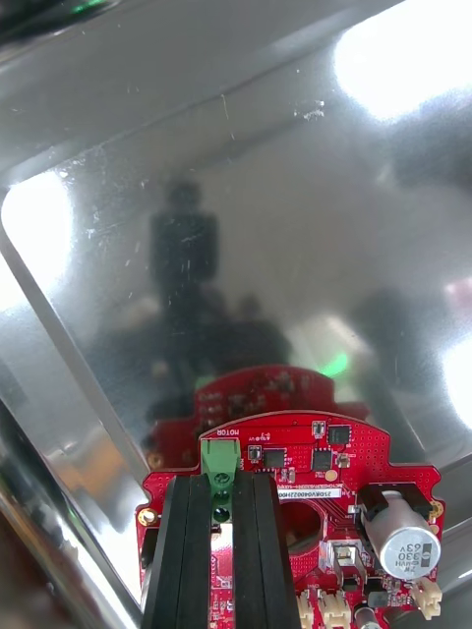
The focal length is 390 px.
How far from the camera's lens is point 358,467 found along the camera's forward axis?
116 mm

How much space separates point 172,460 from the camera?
127 mm

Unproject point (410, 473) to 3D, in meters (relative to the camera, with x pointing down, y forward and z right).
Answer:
(0.052, 0.118, 0.057)

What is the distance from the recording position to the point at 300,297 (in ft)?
0.398

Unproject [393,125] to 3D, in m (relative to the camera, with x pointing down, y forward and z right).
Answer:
(-0.054, 0.114, 0.050)

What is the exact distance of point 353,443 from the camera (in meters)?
0.115

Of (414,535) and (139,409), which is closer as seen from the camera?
(414,535)

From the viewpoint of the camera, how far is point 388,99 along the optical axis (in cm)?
11.2

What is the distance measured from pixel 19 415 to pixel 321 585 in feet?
0.354

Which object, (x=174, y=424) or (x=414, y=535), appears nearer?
(x=414, y=535)

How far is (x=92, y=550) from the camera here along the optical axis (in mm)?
130

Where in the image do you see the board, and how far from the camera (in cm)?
[325, 463], 11.5 cm

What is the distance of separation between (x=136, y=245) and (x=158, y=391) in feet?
0.151

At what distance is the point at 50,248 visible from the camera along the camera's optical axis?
4.36 inches

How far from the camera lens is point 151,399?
0.123 meters

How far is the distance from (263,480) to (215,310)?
5.0 centimetres
